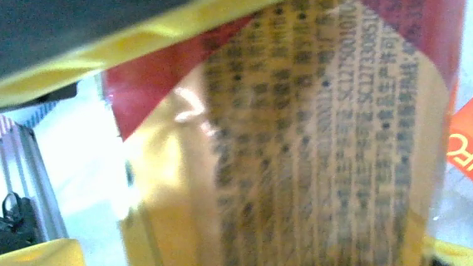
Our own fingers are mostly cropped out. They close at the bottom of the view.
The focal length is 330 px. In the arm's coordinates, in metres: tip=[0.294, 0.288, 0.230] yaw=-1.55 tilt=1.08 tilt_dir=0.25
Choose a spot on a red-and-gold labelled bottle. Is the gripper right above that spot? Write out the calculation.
Red-and-gold labelled bottle: at (319, 180)
Where the gripper would land: (237, 254)
Offset right in the picture ≈ 0.030 m
Offset up in the picture ≈ 0.004 m
Picture right, in the arm's axes = (cos(yaw), sin(yaw)) = (cos(-1.55), sin(-1.55)) = (0.021, -1.000)
Picture up, in the arm's axes = (-sin(yaw), cos(yaw)) = (1.000, 0.021)
Move = offset right × picture right + offset up × picture up = 0.030 × (0.021, -1.000) + 0.004 × (1.000, 0.021) = (0.005, -0.030) m
Goal = tip + move = (0.294, 0.288) + (0.005, -0.030) = (0.299, 0.258) m
Distance to move = √(0.005² + (-0.030)²) = 0.030 m
Lined up (within 0.02 m)? 0.030 ≥ 0.02, so no
